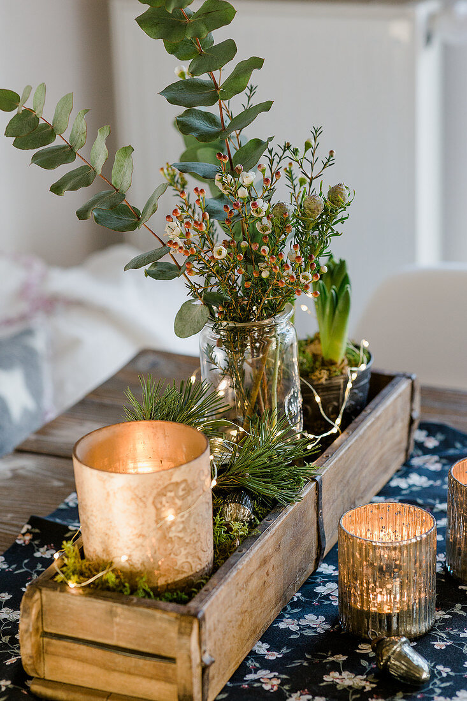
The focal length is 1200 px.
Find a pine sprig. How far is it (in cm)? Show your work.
Location: (178, 405)
Endpoints: (125, 395), (225, 411)
Apparent size = √((225 - 125)² + (411 - 395)²) = 101 px
Actual size ≈ 8.6 cm
Distance from the camera = focal length · actual size / apparent size = 1200 · 8.6 / 101 = 102.2 cm
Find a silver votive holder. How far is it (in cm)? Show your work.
Location: (386, 569)
Endpoints: (386, 635), (388, 502)
Apparent size = √((388 - 386)² + (635 - 502)²) = 133 px
Actual size ≈ 10.2 cm
Distance from the camera = focal length · actual size / apparent size = 1200 · 10.2 / 133 = 92.0 cm
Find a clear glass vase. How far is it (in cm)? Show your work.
Location: (255, 368)
Endpoints: (221, 322), (299, 429)
Apparent size = √((299 - 221)² + (429 - 322)²) = 132 px
Actual size ≈ 11.3 cm
Distance from the camera = focal length · actual size / apparent size = 1200 · 11.3 / 132 = 102.7 cm
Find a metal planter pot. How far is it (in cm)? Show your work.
Location: (334, 400)
Endpoints: (303, 422), (371, 373)
Apparent size = √((371 - 303)² + (422 - 373)²) = 84 px
Actual size ≈ 7.9 cm
Distance from the camera = focal length · actual size / apparent size = 1200 · 7.9 / 84 = 112.9 cm
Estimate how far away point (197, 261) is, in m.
0.96
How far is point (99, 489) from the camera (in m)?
0.84
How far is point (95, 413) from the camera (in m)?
1.40
